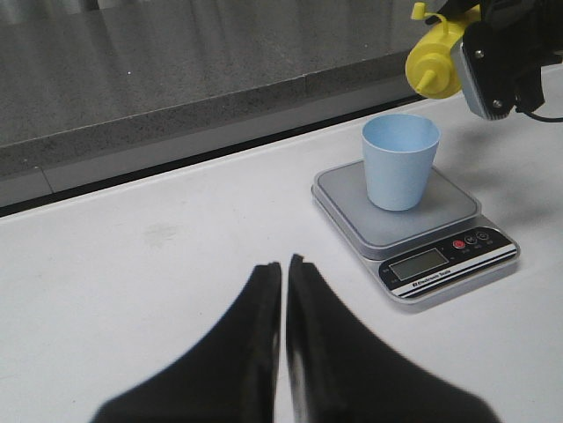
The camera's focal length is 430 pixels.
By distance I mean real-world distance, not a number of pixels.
The spot at (195,251) and the spot at (448,111) sit about 18.0 inches from each other.
The straight-line distance between the spot at (191,350) and the spot at (18,381) is 15.7 inches.
Comparing the spot at (98,391) and the spot at (191,350), the more distant object is the spot at (98,391).
The actual distance between the spot at (98,391) and the spot at (385,73) is close to 21.9 inches.
The z-distance from the camera to the spot at (385,73) is 26.2 inches.
From the viewpoint of this photo, the spot at (195,251) is 19.2 inches away.
The spot at (448,111) appears at a camera distance of 27.2 inches.
